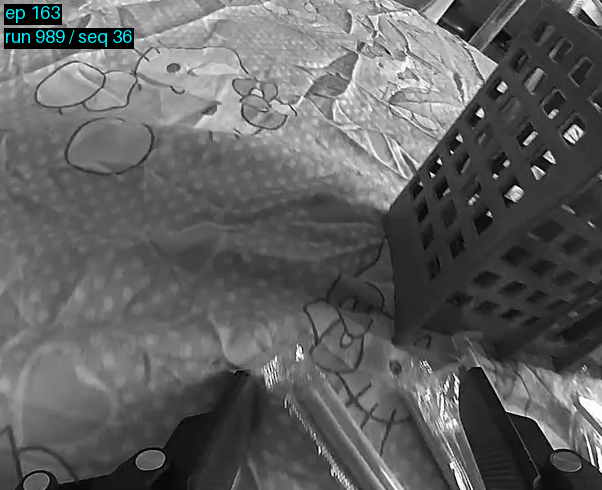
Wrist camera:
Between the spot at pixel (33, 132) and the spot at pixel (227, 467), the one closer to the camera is the spot at pixel (227, 467).
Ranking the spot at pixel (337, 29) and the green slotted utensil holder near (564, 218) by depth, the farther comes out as the spot at pixel (337, 29).
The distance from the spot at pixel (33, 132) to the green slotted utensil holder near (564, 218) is 186mm.
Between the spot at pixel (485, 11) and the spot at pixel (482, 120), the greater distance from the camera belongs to the spot at pixel (485, 11).
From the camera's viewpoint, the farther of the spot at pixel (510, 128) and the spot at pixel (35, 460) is the spot at pixel (510, 128).
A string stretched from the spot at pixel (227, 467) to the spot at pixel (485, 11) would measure 1190mm.
